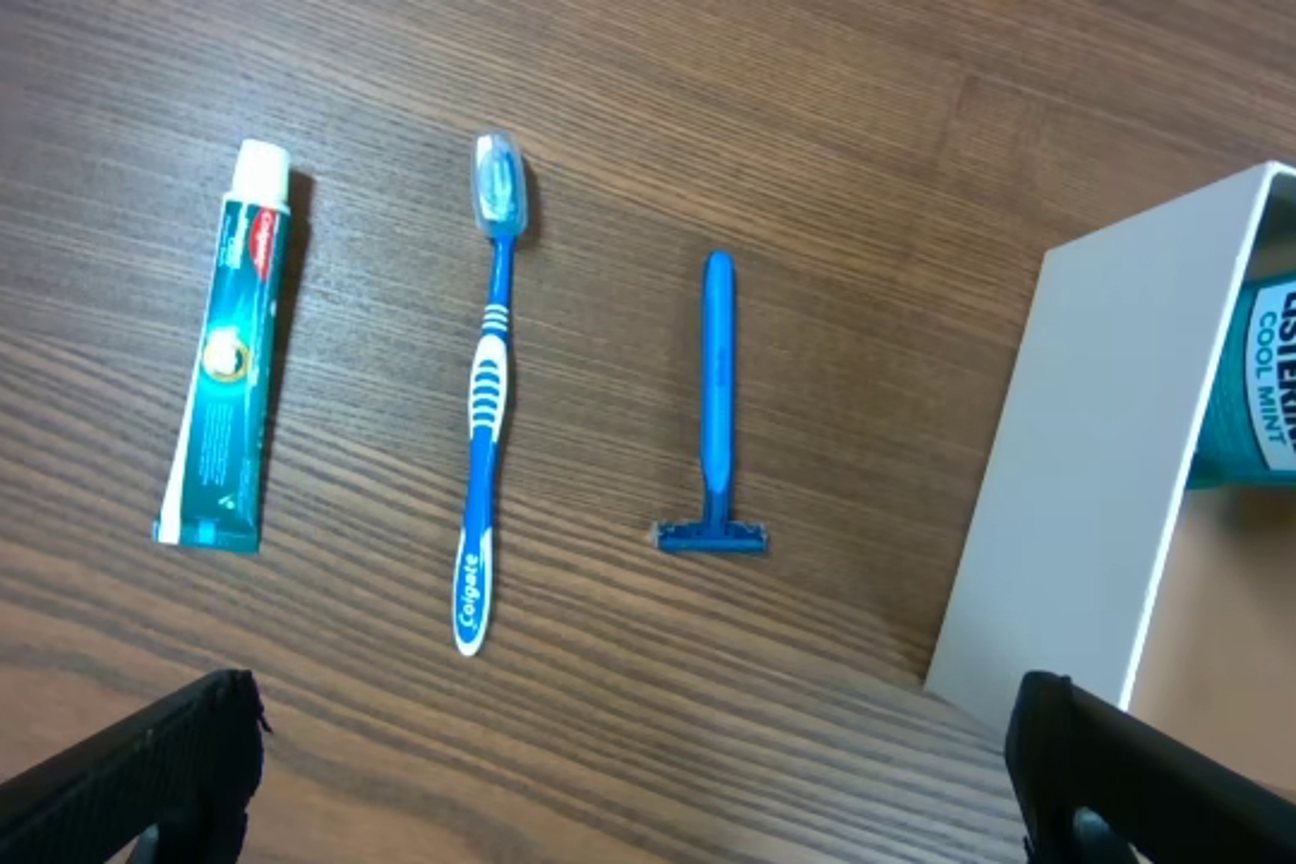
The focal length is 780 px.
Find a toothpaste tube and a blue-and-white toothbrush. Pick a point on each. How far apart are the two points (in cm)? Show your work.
Toothpaste tube: pixel (210, 517), depth: about 27.5 cm
Blue-and-white toothbrush: pixel (498, 157), depth: about 27.9 cm
Offset in the image plane: about 16.4 cm
Depth offset = 27.9 - 27.5 = 0.4 cm
Distance = sqrt(offset in the image plane^2 + depth offset^2) = sqrt(16.4^2 + 0.4^2) = 16.4 cm
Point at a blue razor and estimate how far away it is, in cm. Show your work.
Location: (716, 536)
Edge pixels: (710, 255), (710, 553)
Size in the image = 553 - 255 = 298 px
Real size: about 11.2 cm
Distance from the camera = focal length * real size / size in the image = 780 * 11.2 / 298 = 29.3 cm
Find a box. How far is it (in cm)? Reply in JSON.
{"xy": [1210, 601], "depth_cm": 32.0}
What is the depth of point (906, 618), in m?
0.31
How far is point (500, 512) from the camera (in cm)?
29.3
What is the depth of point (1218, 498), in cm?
32.1
